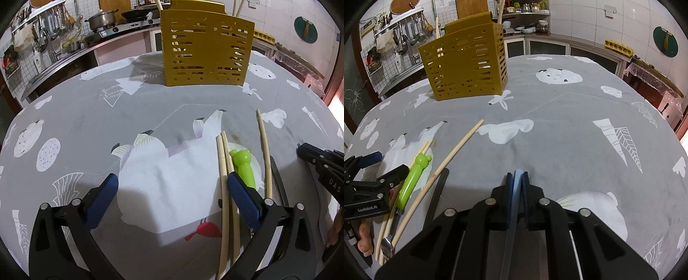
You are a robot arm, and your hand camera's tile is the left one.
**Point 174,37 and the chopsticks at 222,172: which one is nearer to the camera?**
chopsticks at 222,172

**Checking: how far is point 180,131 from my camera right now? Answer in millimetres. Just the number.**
154

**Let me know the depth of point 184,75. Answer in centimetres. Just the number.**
20.2

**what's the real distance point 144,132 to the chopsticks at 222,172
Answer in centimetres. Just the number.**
9.7

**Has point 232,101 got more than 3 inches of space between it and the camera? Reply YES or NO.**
YES

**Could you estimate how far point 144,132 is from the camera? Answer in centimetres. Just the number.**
15.4

